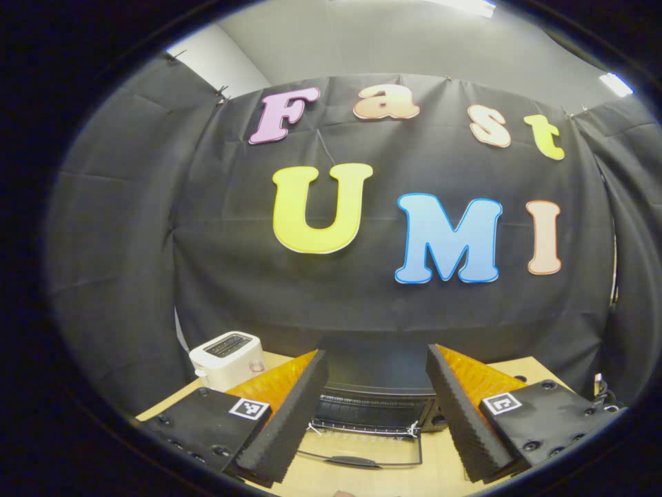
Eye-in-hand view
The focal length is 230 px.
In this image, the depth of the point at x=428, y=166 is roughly 65.5 centimetres.
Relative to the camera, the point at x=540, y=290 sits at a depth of 52.1 centimetres.
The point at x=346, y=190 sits 70.8 centimetres from the camera.
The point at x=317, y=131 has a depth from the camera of 75.3 centimetres.
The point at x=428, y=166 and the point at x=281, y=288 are 70.6 centimetres apart.
